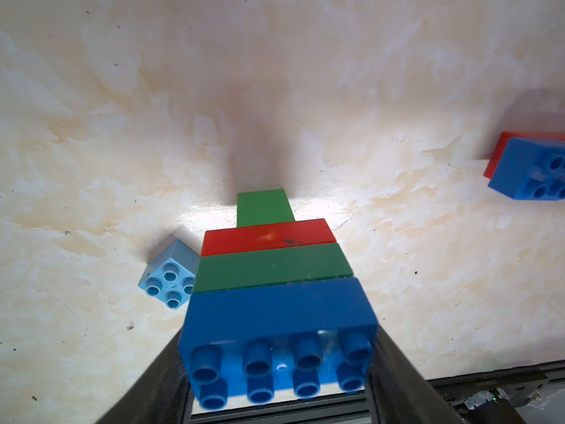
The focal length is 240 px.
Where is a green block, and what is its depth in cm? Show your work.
Location: (298, 264)
Edge pixels: (196, 275), (346, 259)
Size in pixels = sqrt((346 - 196)^2 + (275 - 259)^2) = 151 px
Real size: about 6.3 cm
Depth = focal length * real size / size in pixels = 240 * 6.3 / 151 = 10.0 cm
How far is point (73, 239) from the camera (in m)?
0.155
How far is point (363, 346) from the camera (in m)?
0.073
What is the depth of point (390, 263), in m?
0.207
